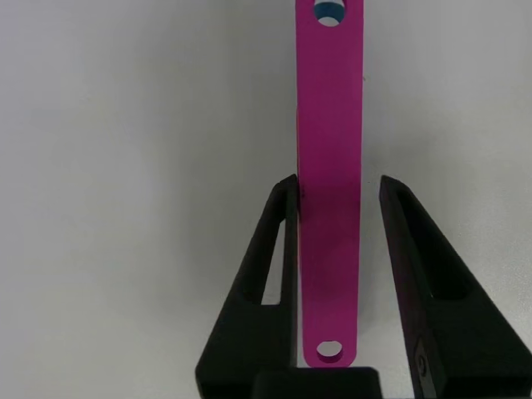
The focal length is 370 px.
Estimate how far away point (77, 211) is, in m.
0.15
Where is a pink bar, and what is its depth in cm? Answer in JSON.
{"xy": [327, 44], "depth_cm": 10.4}
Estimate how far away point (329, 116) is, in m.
0.11
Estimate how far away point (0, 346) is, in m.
0.16
